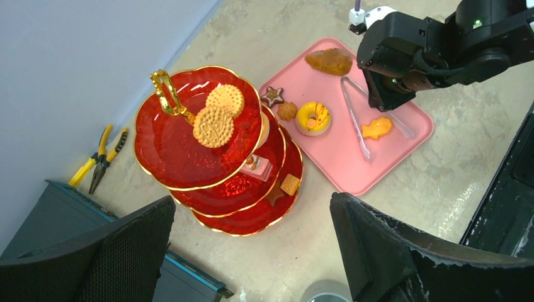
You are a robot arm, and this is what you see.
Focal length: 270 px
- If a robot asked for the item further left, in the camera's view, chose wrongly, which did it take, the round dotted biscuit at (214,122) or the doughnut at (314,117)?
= the doughnut
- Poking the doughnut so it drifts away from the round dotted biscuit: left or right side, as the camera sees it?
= left
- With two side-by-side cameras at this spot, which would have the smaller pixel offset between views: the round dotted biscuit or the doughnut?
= the doughnut
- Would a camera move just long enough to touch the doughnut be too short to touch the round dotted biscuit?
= no
